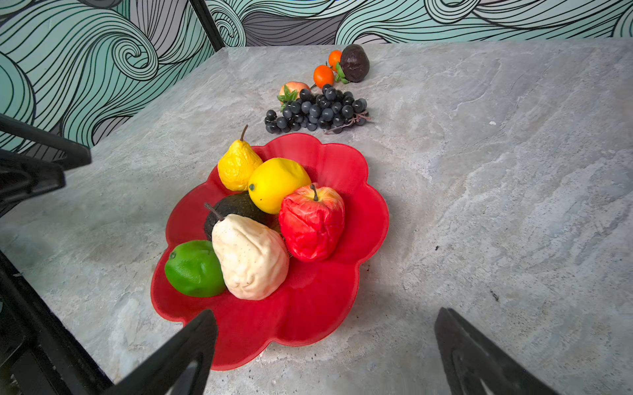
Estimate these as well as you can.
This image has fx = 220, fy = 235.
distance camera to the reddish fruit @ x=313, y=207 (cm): 21
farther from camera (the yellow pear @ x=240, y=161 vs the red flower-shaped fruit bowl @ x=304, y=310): yellow pear
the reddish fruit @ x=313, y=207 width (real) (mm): 64
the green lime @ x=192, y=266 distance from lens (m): 0.21
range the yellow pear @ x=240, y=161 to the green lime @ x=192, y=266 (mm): 122
